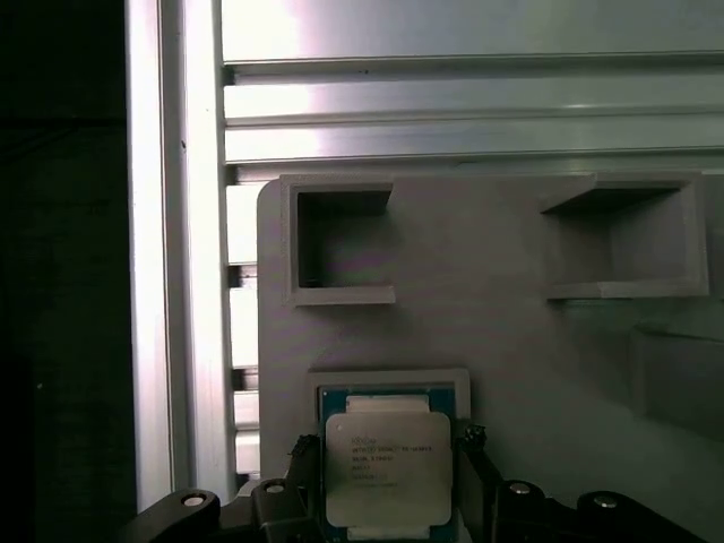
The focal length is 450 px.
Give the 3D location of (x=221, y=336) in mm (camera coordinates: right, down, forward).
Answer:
(-54, 23, 173)

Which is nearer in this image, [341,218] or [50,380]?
[341,218]

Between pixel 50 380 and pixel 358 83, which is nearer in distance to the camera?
pixel 358 83

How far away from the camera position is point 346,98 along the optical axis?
0.587ft

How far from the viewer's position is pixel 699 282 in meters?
0.13

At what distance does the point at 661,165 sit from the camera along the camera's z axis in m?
0.18

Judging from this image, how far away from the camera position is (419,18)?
18.0cm

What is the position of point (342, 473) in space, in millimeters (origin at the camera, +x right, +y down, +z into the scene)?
(-6, 65, 148)

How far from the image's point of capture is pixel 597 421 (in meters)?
0.17

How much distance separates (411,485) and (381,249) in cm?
8.3

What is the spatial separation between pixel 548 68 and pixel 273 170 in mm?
120

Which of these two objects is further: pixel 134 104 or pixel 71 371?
pixel 71 371

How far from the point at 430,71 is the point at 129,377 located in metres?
1.02

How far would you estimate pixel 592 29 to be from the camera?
181 millimetres

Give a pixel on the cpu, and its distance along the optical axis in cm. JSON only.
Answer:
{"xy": [388, 475], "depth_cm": 14.8}

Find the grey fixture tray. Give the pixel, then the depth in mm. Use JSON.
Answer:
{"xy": [509, 341], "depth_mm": 169}

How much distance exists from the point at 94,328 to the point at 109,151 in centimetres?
40.2

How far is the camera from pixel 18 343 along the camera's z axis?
0.99 m

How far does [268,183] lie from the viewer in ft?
0.56
